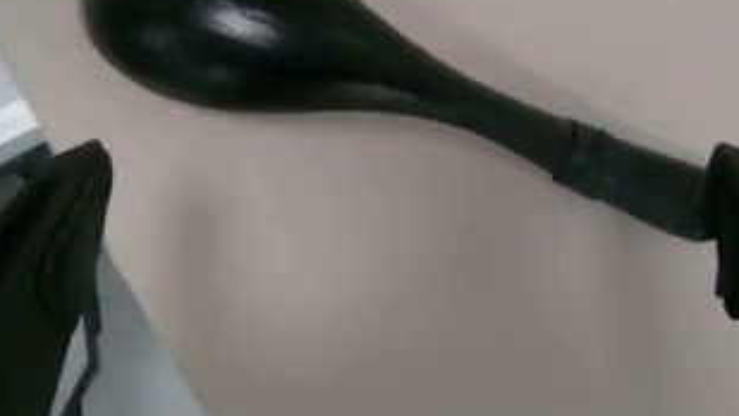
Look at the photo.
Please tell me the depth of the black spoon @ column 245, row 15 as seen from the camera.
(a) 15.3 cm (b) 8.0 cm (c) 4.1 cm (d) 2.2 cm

(a) 15.3 cm

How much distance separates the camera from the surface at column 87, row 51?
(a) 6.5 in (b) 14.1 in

(a) 6.5 in

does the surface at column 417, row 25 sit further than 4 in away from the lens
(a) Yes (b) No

(a) Yes

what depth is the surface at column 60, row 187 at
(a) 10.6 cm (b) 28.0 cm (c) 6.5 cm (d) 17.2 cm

(a) 10.6 cm

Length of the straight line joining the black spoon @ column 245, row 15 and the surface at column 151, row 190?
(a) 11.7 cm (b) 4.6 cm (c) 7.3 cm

(b) 4.6 cm

